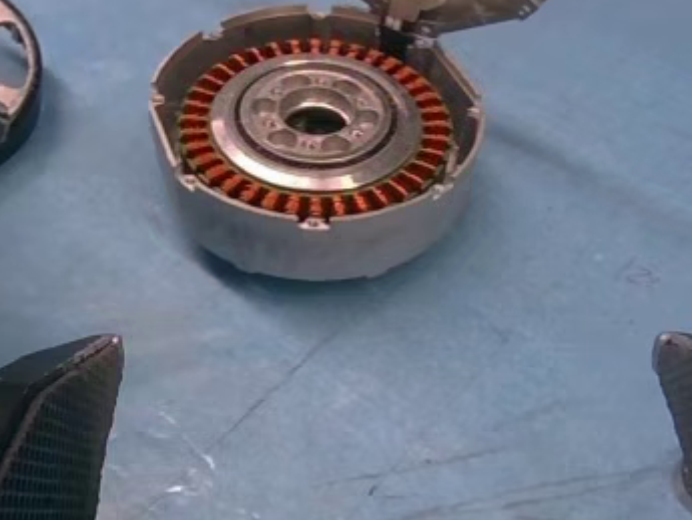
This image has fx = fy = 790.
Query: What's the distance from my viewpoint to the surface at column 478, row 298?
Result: Estimated at 231 mm.
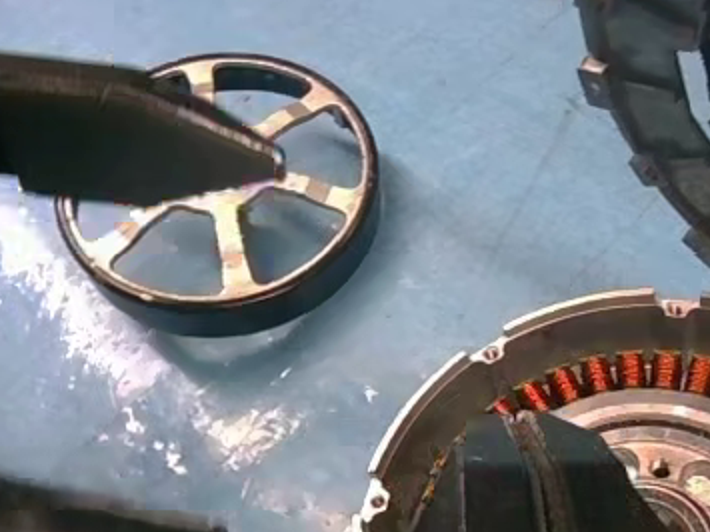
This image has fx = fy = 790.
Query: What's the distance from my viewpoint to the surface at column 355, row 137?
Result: Estimated at 251 mm.
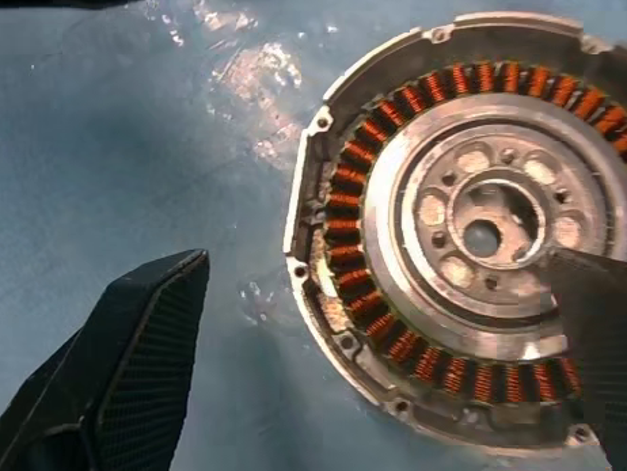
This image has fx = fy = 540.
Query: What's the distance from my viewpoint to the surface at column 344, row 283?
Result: Estimated at 121 mm.
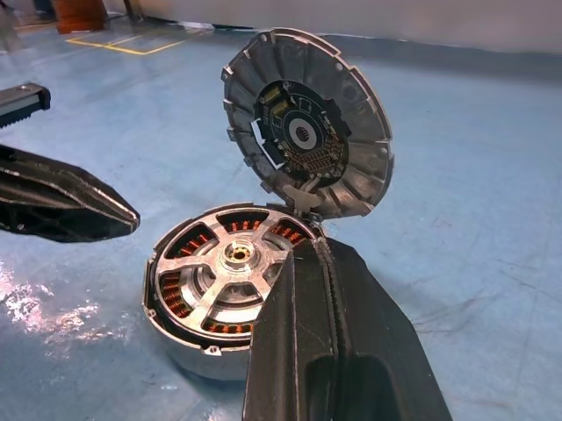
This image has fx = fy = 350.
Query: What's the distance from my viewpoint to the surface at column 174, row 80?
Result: Estimated at 503 mm.
